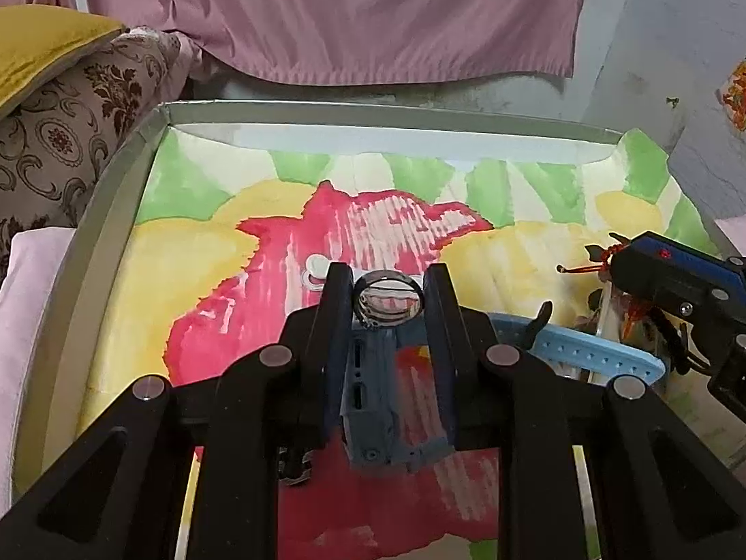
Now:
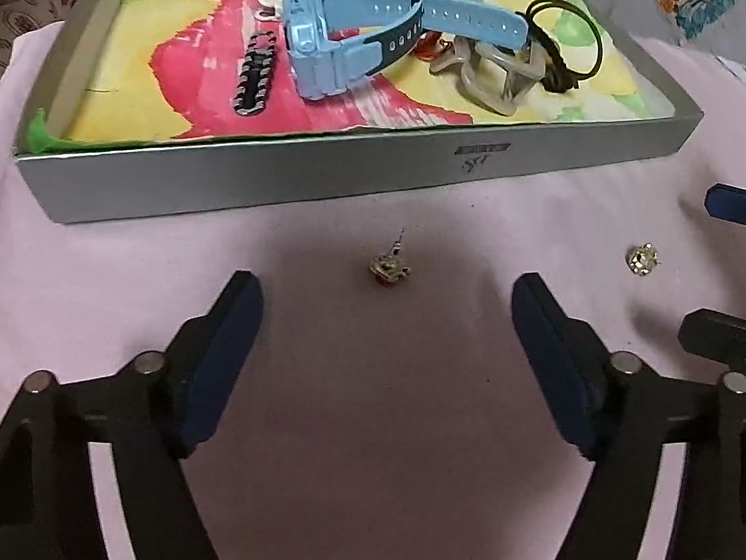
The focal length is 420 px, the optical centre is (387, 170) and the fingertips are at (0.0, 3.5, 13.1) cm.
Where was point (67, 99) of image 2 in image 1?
[63, 405]
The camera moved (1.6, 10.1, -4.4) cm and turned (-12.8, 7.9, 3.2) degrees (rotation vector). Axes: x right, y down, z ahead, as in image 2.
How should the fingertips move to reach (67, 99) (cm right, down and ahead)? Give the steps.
Match in image 1: (63, 405)
Lens distortion: too large to triangulate
Estimated depth ~ 13.6 cm
Right of the camera ~ -13.4 cm
Down from the camera ~ -3.0 cm
From the fingertips = (right, down, depth) - fingertips = (-13.4, -3.0, 13.6) - (0.0, 3.5, 13.1) = (-13.4, -6.5, 0.5) cm
Between the fingers? no
